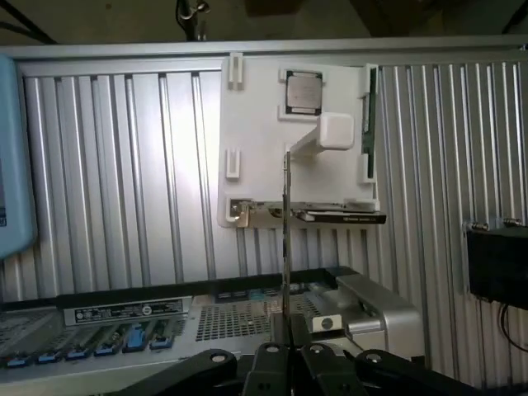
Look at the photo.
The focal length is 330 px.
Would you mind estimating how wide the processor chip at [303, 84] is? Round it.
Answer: Close to 4 cm.
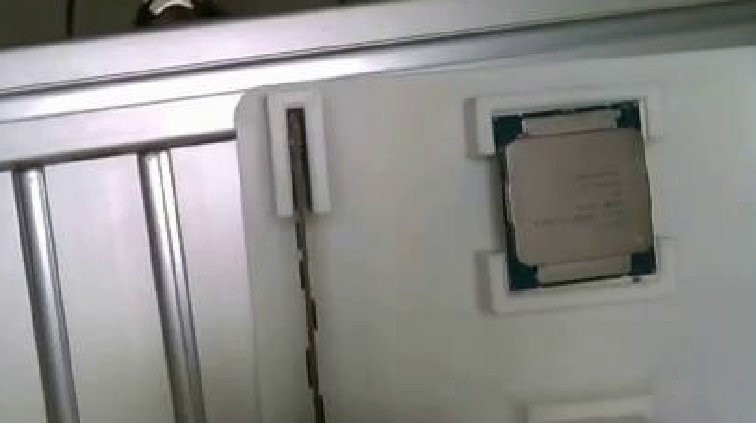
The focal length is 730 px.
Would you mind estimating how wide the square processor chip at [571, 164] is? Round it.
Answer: Close to 4 cm.
